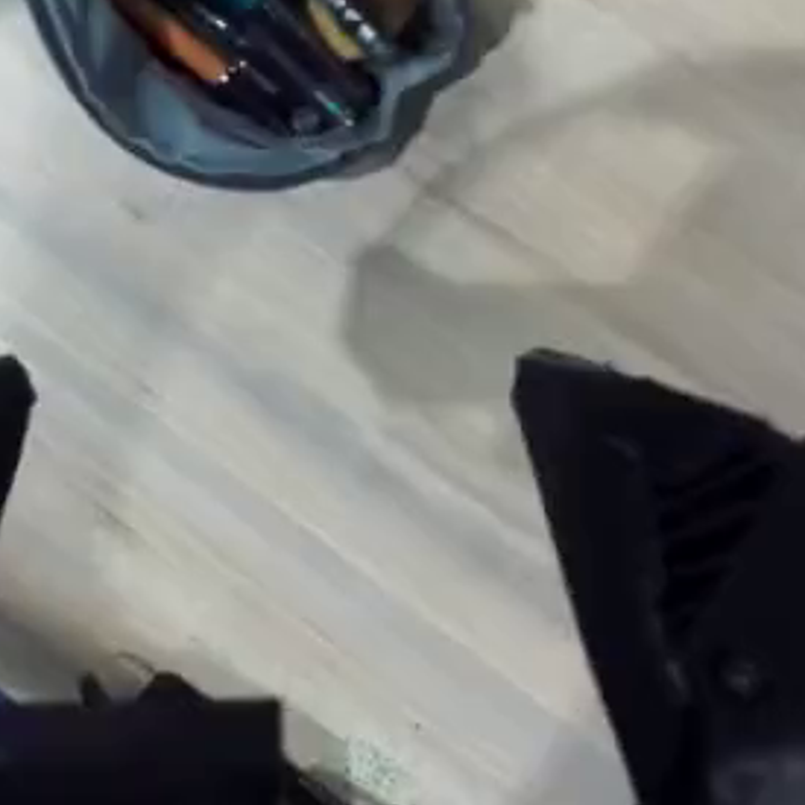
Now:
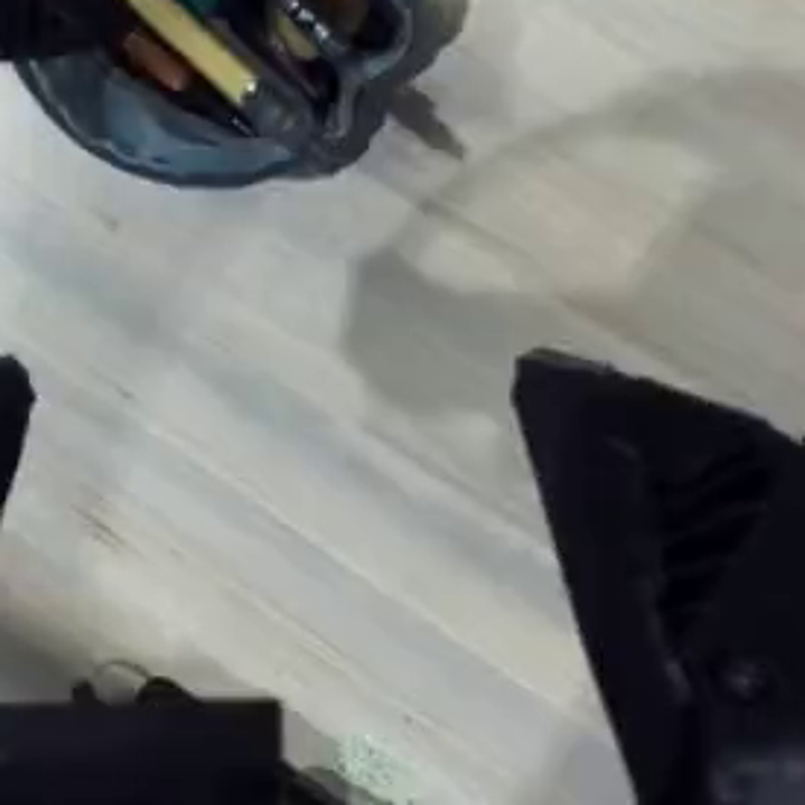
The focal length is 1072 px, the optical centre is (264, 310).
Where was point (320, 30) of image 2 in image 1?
[366, 31]
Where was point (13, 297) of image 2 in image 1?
[32, 284]
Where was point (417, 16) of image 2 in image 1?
[468, 23]
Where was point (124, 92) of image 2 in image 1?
[162, 87]
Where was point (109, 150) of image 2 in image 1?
[146, 149]
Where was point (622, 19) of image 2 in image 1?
[673, 29]
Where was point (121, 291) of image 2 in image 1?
[145, 283]
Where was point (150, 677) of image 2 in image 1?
[156, 673]
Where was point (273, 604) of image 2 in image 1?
[285, 605]
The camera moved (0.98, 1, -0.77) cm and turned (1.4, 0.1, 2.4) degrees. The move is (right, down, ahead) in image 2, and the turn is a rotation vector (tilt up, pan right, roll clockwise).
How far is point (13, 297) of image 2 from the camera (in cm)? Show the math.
Same point in image 1: (32, 284)
Lens distortion: small
With the camera's turn undone = (32, 284) rotated by (-1.4, -0.1, -2.4) degrees = (30, 320)
Parallax in y = 320 - 297 = 23 px
Pixels from centre = 320 - 310 = 10 px
Depth = (focal length · move down - pixels from centre · move ahead) / parallax = (1072 · 1 - 10 · (-0.77)) / 23 = (1072 - (-7.7)) / 23 = 1079.7 / 23 = 46.9 cm
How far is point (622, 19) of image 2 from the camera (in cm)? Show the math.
Same point in image 1: (673, 29)
Lens distortion: small
With the camera's turn undone = (673, 29) rotated by (-1.4, -0.1, -2.4) degrees = (657, 40)
Parallax in x = 657 - 622 = 35 px
Pixels from centre = 657 - 264 = 393 px
Depth = (focal length · move right - pixels from centre · move ahead) / parallax = (1072 · 0.98 - 393 · (-0.77)) / 35 = (1050.56 - (-302.61)) / 35 = 1353.17 / 35 = 38.7 cm
